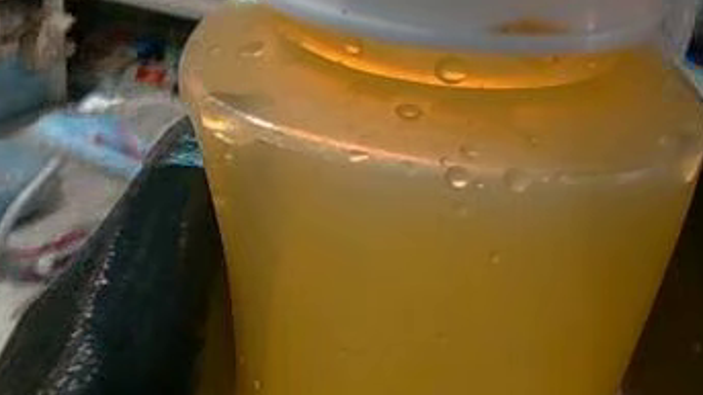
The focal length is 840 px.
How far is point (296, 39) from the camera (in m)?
0.07
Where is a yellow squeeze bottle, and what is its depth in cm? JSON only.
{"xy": [456, 138], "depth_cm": 5.9}
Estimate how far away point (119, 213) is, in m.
0.07
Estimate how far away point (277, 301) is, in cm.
6.6
